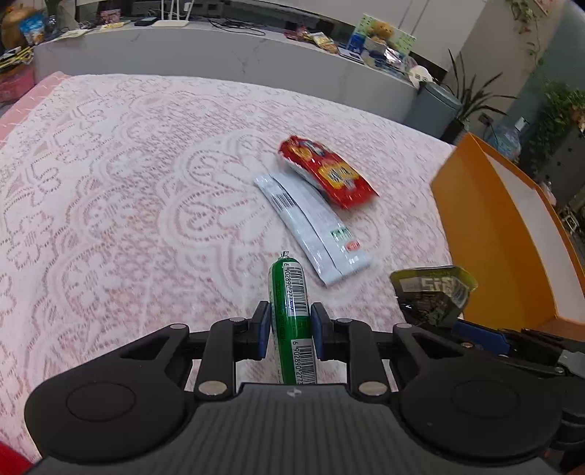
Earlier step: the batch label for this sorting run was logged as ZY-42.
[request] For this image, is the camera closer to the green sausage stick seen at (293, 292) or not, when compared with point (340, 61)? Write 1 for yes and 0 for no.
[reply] 1
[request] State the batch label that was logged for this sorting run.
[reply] ZY-42
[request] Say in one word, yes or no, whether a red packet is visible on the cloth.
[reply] Yes
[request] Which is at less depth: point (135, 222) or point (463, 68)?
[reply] point (135, 222)
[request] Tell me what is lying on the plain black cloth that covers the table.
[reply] The cloth isn't plain black; it is white with a swirling pattern, and packets lie on it.
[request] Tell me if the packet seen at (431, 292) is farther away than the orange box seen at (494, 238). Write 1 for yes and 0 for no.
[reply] 0
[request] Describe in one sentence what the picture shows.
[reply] A black gripper reaches over a white patterned cloth with several small packets on it, beside an open box, with plants and assorted items in the background.
